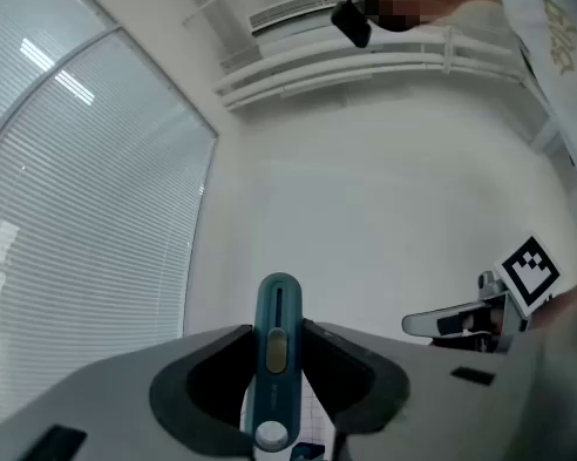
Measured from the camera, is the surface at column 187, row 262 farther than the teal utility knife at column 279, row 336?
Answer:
yes
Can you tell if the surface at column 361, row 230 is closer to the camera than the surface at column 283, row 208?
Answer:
yes
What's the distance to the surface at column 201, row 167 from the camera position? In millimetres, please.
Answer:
The surface at column 201, row 167 sits about 1084 mm away.
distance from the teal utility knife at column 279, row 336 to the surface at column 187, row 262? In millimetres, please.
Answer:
It's about 1004 mm.
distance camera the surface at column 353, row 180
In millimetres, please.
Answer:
It's 1103 mm away.
